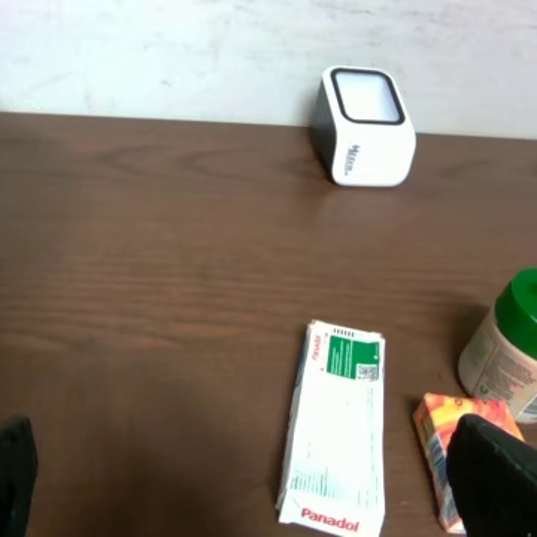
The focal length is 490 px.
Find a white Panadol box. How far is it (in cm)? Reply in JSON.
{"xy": [333, 476], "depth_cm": 25.5}
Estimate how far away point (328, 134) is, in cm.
52.1
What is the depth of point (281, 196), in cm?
49.7
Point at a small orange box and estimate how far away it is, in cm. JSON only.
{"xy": [442, 409], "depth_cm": 28.7}
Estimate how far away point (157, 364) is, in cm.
32.5
